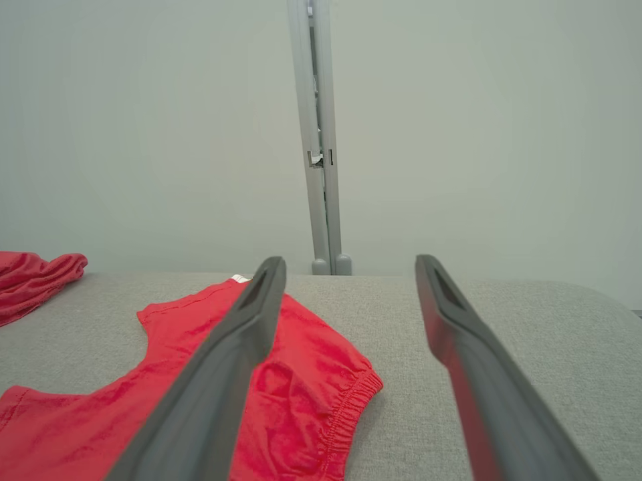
Query: how far away is point (120, 198) from the camera in this shot
A: 53.0 inches B: 31.9 inches C: 88.2 inches D: 146.5 inches
Result: B
Query: distance camera point (78, 199)
A: 19.8 inches B: 32.6 inches C: 12.0 inches
Result: B
Query: What's the camera depth reading for point (233, 343)?
A: 0.7 inches B: 1.5 inches C: 2.9 inches D: 5.9 inches
Result: C
Query: Which is nearer to the camera, would you say: point (606, 19) or point (365, 305)?
A: point (365, 305) B: point (606, 19)
Result: A
Query: How much distance separates the camera from point (204, 39)?
A: 9.1 inches B: 25.1 inches C: 15.1 inches
Result: B
Query: Point (377, 328) is how far from the camera?
A: 59.0 inches B: 28.5 inches C: 121.9 inches D: 13.8 inches
Result: D
